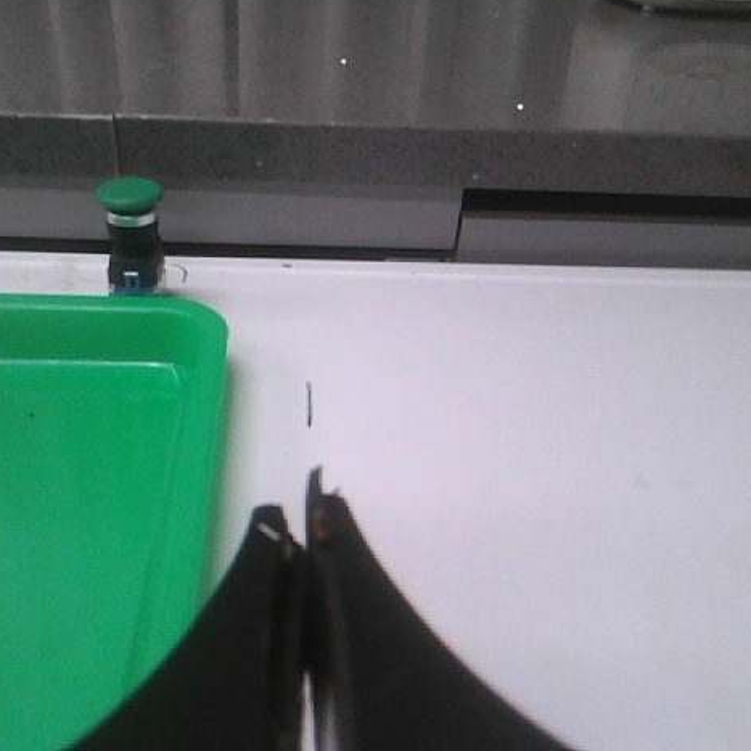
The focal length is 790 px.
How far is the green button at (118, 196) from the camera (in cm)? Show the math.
Actual span ≈ 3.6 cm
Edges: (95, 196), (161, 196)
Span in pixels = 161 − 95 = 66 px
Distance = focal length × actual span / span in pixels = 790 × 3.6 / 66 = 43.1 cm
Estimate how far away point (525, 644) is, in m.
0.285
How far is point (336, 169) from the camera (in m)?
0.507
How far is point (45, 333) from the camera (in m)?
0.421
